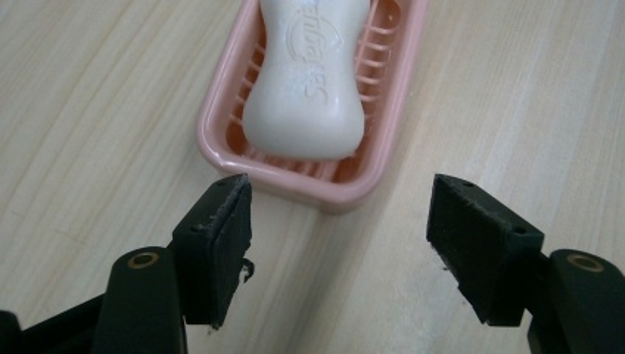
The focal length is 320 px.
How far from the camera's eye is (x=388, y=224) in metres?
0.162

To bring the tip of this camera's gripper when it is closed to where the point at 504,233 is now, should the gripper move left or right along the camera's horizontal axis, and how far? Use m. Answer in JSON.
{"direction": "right", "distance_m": 0.032}

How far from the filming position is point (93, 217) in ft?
0.533

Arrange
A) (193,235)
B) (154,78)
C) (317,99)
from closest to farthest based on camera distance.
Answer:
1. (193,235)
2. (317,99)
3. (154,78)

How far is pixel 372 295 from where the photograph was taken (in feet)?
0.508

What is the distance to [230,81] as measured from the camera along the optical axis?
0.486ft

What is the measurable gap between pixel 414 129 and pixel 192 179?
12.1cm

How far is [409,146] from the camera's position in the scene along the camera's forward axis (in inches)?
6.69

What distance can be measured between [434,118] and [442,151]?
0.019 metres

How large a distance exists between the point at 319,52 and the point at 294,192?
0.191ft

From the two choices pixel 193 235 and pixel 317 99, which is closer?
pixel 193 235

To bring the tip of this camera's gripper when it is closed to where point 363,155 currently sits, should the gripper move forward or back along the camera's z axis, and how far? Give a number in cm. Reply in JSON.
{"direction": "forward", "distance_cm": 3.0}

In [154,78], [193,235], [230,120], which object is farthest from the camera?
[154,78]

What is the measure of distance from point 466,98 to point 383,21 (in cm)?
6.1

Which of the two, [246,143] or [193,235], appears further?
[246,143]

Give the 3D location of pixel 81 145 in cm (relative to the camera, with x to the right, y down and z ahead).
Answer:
(-12.4, -1.7, 17.0)

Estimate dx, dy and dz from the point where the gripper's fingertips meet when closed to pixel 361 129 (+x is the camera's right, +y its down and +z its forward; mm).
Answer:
(11, -27, 19)

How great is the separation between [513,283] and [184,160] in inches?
5.99

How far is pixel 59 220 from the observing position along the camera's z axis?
0.162m

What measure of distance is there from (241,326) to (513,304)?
0.121 metres

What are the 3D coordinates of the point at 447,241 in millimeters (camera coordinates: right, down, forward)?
(38, 18, 90)

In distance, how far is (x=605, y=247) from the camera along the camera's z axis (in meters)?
0.160

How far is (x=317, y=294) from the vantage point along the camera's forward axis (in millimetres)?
155

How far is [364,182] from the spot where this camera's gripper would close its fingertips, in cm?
2.4

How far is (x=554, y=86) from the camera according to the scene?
0.177m

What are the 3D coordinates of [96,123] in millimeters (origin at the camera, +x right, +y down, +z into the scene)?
(-117, -29, 173)

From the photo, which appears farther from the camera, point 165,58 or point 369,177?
point 165,58
